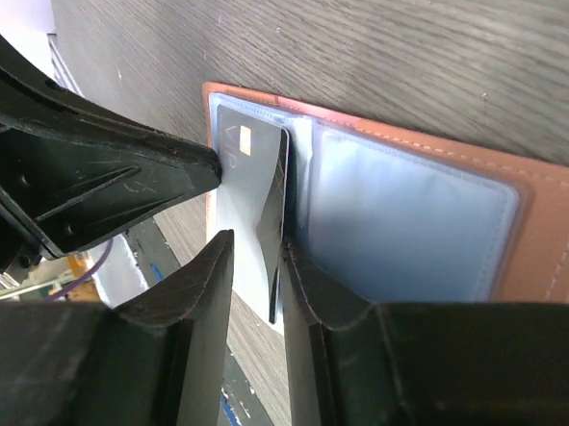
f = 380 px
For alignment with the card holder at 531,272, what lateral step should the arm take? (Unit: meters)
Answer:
0.061 meters right
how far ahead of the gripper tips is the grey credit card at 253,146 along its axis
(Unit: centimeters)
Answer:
3.2 centimeters
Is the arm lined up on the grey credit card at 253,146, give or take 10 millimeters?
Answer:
No
